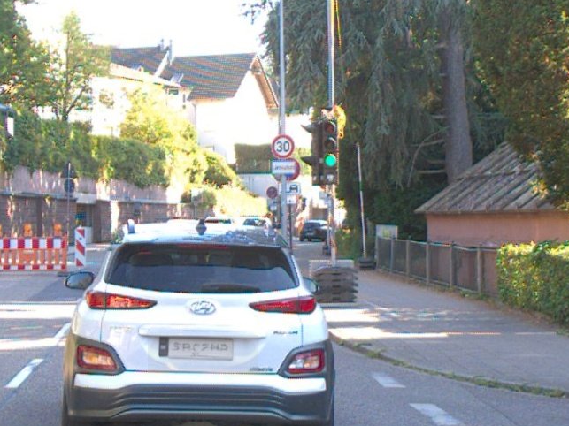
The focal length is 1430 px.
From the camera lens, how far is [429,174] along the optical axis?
47361mm

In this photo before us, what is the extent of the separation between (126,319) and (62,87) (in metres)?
66.5

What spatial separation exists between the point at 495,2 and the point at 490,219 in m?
10.9

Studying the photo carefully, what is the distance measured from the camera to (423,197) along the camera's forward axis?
42049mm

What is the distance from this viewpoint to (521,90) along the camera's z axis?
20.9 metres

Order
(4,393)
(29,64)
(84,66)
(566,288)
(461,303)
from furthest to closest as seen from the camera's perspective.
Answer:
(84,66) > (29,64) > (461,303) > (566,288) > (4,393)

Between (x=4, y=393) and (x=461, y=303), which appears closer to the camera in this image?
(x=4, y=393)

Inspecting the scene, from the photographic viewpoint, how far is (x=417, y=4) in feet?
116

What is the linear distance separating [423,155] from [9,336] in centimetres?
2365

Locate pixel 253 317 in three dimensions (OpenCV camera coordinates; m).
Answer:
(-0.19, 0.61, 8.71)

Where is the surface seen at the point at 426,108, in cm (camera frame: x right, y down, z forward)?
(449, -319, 4569)

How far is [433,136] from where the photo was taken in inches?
1766

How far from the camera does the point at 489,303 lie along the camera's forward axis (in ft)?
80.7

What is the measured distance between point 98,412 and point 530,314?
48.4 ft

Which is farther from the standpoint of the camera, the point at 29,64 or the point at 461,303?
the point at 29,64

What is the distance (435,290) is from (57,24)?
176 feet

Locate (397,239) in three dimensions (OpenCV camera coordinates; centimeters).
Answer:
(293, 65, 3717)

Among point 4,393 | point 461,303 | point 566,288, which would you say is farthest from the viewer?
point 461,303

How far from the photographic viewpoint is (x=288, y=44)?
38.3 meters

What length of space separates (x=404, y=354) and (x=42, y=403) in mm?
6209

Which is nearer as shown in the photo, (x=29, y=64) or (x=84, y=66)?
(x=29, y=64)

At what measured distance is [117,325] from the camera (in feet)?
28.5

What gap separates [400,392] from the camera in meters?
14.0
